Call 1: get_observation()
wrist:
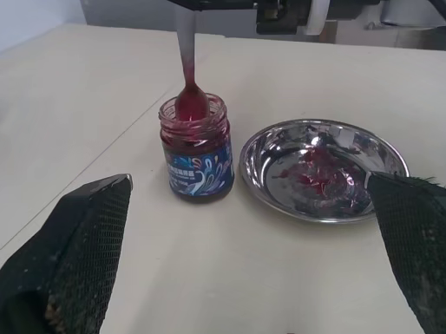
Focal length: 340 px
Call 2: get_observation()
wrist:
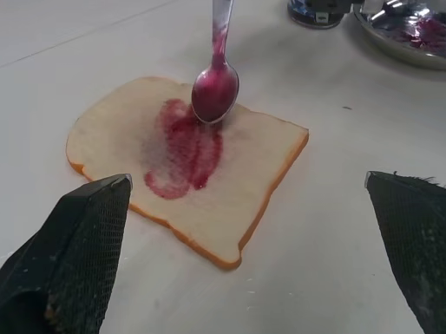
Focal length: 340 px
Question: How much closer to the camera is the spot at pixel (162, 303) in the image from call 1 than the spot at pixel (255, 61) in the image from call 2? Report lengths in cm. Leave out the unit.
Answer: 7.2

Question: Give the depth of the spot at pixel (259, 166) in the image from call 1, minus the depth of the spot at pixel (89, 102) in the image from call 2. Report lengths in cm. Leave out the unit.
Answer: 5.8

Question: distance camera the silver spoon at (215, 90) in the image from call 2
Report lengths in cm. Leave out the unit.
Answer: 20.4

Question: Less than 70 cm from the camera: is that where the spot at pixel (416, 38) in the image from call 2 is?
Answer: yep

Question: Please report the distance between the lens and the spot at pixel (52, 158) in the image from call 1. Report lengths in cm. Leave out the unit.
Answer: 35.2

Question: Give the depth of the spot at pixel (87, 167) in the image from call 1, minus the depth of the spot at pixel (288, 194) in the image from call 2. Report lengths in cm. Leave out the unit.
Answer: 13.1

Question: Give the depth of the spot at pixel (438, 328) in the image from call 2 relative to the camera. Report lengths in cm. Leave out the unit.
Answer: 7.0

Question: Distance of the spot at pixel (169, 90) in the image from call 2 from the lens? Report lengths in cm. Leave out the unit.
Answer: 25.5

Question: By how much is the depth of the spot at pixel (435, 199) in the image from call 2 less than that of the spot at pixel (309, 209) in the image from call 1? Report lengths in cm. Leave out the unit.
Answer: 19.8

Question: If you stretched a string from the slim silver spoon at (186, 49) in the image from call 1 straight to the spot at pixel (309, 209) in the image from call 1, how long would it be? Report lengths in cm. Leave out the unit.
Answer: 15.3

